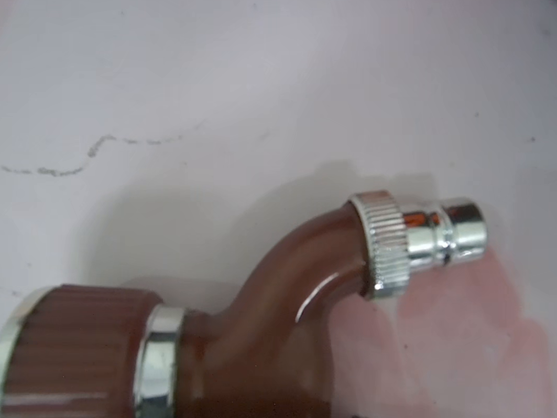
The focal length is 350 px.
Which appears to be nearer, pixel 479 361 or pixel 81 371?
pixel 81 371

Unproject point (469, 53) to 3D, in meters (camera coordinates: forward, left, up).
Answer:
(0.098, -0.051, 0.038)

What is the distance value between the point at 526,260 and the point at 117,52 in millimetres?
126

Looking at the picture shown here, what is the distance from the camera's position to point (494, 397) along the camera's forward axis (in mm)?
98

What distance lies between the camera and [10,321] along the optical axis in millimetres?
67

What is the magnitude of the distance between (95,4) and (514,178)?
12.3 cm

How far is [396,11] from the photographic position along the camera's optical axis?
99 mm

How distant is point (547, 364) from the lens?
9.8cm

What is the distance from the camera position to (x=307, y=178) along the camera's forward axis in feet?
0.323

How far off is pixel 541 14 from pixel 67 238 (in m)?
0.141

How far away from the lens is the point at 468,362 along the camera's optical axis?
0.098 m

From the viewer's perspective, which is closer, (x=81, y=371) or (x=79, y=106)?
(x=81, y=371)

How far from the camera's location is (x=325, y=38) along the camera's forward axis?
0.099 m

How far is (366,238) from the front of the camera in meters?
0.078

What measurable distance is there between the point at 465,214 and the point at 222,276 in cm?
6.4

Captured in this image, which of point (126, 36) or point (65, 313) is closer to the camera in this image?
point (65, 313)

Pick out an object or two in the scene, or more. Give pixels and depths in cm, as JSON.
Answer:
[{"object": "brown spray nozzle", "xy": [257, 347], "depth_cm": 7.4}]

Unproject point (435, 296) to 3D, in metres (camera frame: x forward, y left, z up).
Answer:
(0.098, -0.044, -0.023)
